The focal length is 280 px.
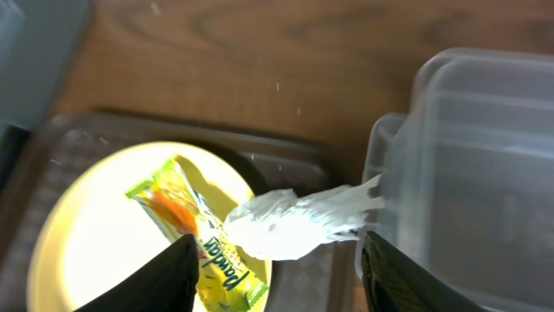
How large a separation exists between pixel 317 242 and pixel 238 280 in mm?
62

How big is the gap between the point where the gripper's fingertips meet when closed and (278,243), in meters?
0.10

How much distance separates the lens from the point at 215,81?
27.4 centimetres

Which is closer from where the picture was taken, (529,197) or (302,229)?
(302,229)

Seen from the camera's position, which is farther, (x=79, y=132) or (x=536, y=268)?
(x=79, y=132)

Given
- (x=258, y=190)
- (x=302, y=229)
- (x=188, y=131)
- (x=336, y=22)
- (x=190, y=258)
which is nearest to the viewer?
(x=190, y=258)

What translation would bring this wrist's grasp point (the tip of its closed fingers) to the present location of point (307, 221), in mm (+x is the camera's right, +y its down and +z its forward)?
(23, 11, 98)

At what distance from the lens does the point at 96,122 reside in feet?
0.88

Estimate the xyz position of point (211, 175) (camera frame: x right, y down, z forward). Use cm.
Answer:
(-5.1, 1.7, 22.9)

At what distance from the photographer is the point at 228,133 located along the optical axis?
0.828 ft

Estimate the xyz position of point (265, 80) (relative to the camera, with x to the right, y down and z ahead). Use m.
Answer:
(-0.009, -0.072, 0.270)

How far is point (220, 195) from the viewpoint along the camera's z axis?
0.23 m

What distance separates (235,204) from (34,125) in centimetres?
21.8

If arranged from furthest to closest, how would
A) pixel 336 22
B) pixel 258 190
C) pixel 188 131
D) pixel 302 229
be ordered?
1. pixel 336 22
2. pixel 188 131
3. pixel 258 190
4. pixel 302 229

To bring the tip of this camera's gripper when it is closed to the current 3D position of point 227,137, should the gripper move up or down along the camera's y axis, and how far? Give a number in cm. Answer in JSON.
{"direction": "up", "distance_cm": 5.0}

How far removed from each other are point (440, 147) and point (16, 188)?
37.4cm

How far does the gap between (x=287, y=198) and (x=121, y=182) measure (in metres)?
0.14

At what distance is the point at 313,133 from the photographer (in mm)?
249

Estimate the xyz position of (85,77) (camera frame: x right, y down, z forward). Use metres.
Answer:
(-0.198, -0.080, 0.291)

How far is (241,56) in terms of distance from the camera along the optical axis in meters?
0.28

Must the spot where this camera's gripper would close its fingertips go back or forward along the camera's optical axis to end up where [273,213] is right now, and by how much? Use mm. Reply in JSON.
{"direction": "forward", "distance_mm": 97}

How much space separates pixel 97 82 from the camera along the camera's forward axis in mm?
287

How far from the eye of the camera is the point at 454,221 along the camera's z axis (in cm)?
21.5

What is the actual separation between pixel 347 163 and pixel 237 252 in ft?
0.37

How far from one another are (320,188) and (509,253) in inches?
5.71

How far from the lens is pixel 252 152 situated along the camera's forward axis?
0.809 feet

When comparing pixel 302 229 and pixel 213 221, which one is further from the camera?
pixel 213 221
